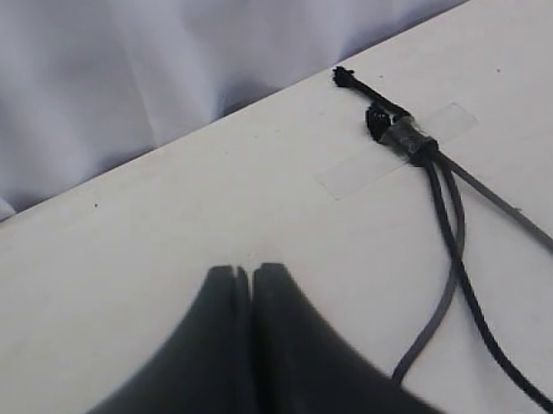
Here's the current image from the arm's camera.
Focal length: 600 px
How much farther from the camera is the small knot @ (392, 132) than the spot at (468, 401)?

117 mm

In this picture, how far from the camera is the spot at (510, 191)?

473 mm

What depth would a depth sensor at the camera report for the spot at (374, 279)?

441 mm

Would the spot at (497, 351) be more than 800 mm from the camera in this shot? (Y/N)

N

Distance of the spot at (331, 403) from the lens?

70 mm

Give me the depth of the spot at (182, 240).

476 mm

